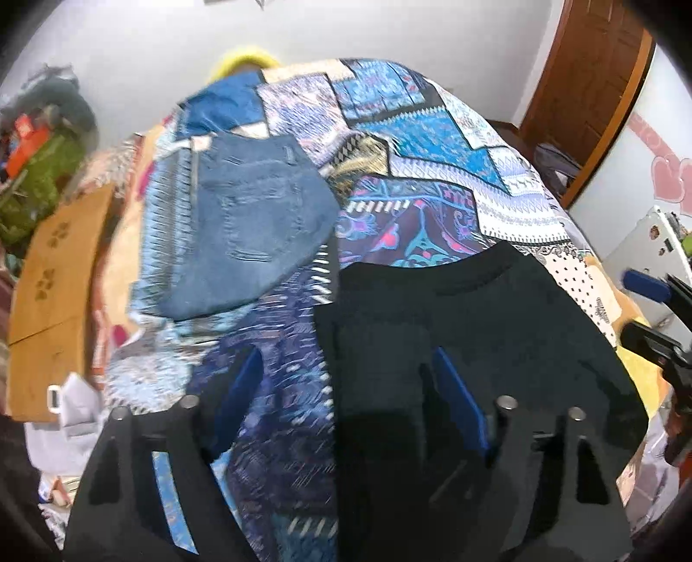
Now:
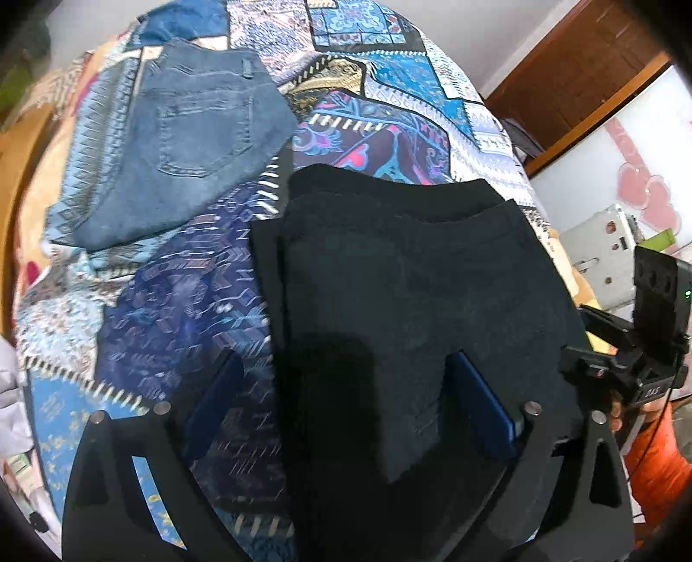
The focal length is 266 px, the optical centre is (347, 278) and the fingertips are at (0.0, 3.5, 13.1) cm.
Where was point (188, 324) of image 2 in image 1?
[265, 380]
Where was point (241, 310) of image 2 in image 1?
[306, 368]
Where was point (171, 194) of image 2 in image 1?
[242, 276]
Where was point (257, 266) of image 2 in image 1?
[318, 337]
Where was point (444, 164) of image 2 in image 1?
[472, 222]
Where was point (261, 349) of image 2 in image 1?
[321, 396]
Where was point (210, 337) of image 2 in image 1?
[282, 389]
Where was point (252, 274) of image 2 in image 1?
[313, 341]
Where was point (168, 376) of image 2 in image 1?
[248, 417]
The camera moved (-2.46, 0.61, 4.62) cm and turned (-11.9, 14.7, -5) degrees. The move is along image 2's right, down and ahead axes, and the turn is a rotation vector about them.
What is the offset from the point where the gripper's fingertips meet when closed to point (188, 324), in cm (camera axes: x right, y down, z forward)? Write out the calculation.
In image 1: (265, 380)
Lens distortion: too large to triangulate
Depth: about 13.9 cm
Right of the camera: about -9.6 cm
Down from the camera: about 2.8 cm
Offset = (right, down, depth) - fingertips = (-9.6, 2.8, 13.9) - (0.0, 3.5, 13.1) = (-9.6, -0.7, 0.8) cm
Is that point where the fingertips would close? no
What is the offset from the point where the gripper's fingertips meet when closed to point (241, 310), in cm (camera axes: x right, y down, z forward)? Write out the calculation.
In image 1: (306, 368)
Lens distortion: too large to triangulate
Depth: about 13.1 cm
Right of the camera: about -5.5 cm
Down from the camera: about 1.7 cm
Offset = (right, down, depth) - fingertips = (-5.5, 1.7, 13.1) - (0.0, 3.5, 13.1) = (-5.5, -1.8, 0.0) cm
Is that point where the fingertips would close? no
